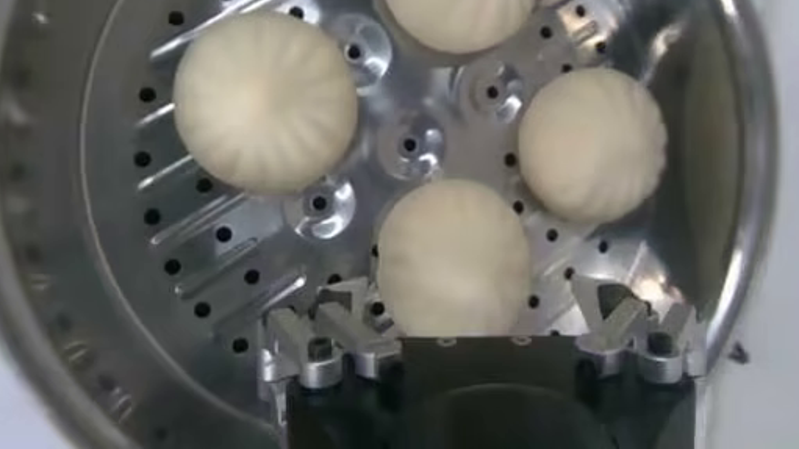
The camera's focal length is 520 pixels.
[INFO] the others physical width: 7.1 centimetres
[INFO] distance camera to the others: 19.5 centimetres
